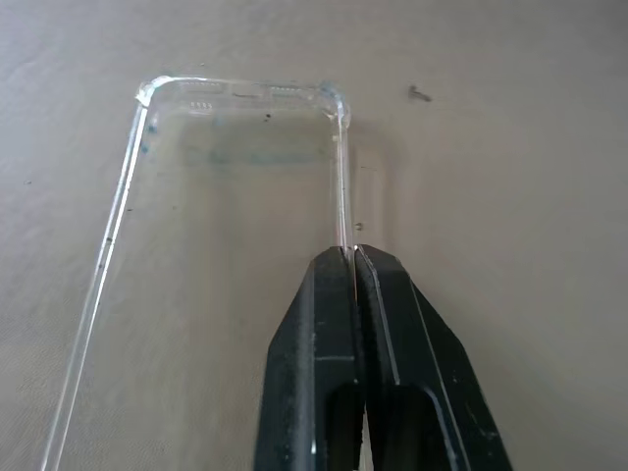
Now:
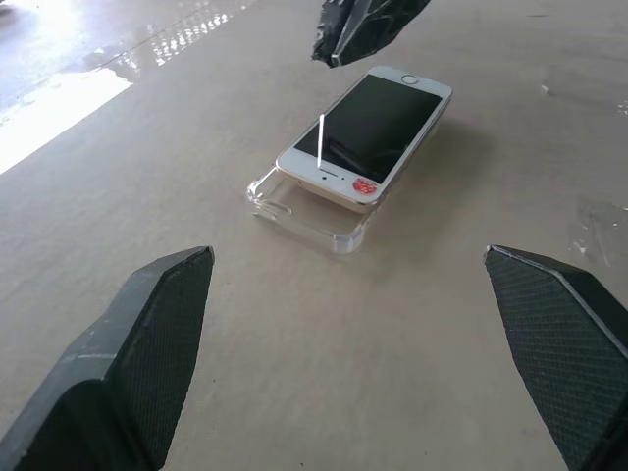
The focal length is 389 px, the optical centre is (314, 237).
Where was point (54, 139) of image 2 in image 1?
out of view
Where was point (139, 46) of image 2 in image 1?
out of view
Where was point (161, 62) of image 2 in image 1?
out of view
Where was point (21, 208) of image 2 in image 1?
out of view
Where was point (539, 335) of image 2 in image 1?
on the gripper
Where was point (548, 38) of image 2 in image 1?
out of view
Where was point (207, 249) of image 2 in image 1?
on the gripper
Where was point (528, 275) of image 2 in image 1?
on the gripper
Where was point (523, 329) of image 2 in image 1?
on the gripper
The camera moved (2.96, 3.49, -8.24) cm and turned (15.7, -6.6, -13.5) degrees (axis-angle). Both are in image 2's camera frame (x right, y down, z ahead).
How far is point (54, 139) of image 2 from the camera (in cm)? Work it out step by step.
In image 1: out of view, so can't triangulate
Depth by eye ~ 22.2 cm
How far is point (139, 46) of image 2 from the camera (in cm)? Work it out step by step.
In image 1: out of view, so can't triangulate
Depth by eye ~ 29.7 cm
